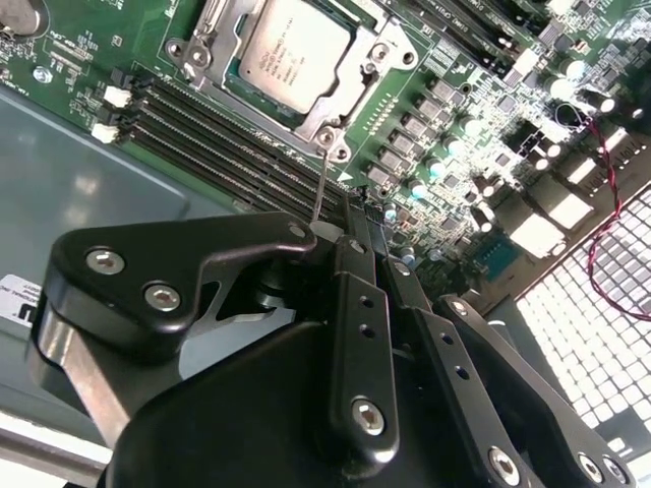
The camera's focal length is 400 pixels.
Q1. In this picture, how far from the camera is pixel column 398, row 345?
A1. Looking through the camera, pixel column 398, row 345 is about 0.099 m away.

Q2. Camera-to-silver cpu cover @ column 351, row 98 range?
A2. Looking through the camera, the silver cpu cover @ column 351, row 98 is about 0.192 m away.

Q3. distance camera pixel column 521, row 50
A3. Seen from the camera, pixel column 521, row 50 lies at a depth of 0.169 m.

